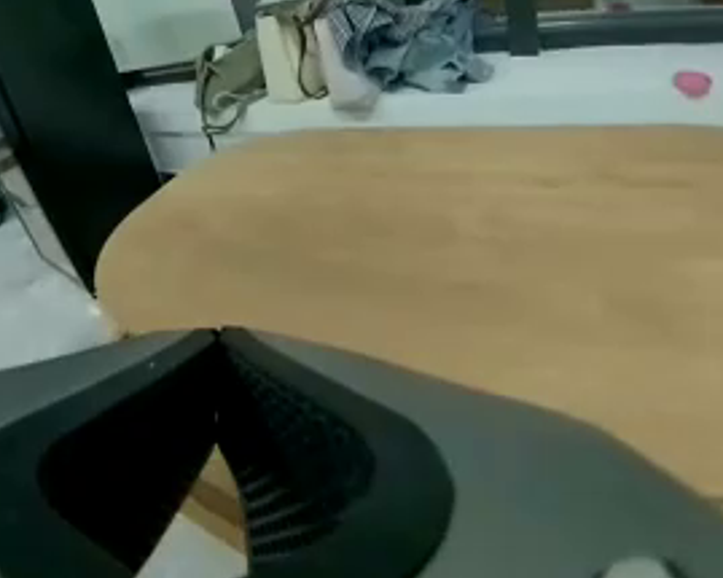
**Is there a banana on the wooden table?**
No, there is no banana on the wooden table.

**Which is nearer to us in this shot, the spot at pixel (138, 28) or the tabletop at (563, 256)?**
The tabletop at (563, 256).

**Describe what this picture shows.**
A dark gripper is held over a bare light-wood table, with a white surface behind it holding a pile of fabric items and a small pink object.

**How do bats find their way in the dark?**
Many bats use echolocation, making calls and listening for the echoes.

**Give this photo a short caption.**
Gripper over an empty wooden table

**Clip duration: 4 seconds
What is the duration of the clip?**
4 seconds

